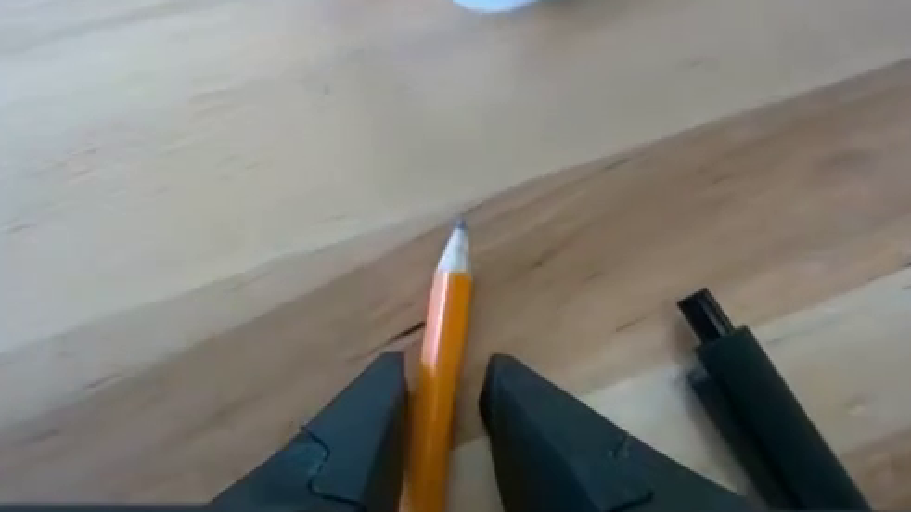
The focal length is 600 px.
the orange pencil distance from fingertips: 3.0 cm
